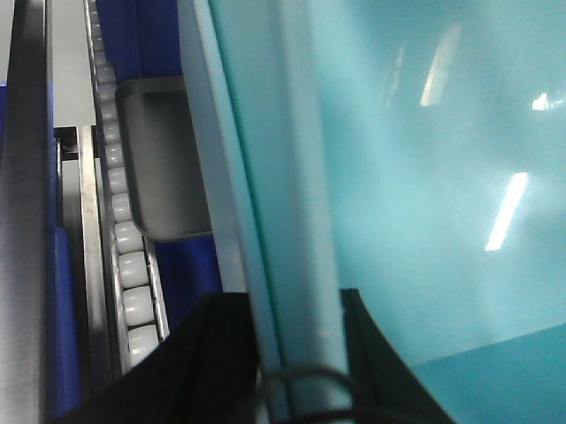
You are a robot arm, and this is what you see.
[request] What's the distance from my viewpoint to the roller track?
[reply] 421 mm
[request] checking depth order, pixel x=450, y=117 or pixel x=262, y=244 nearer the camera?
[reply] Pixel x=262, y=244
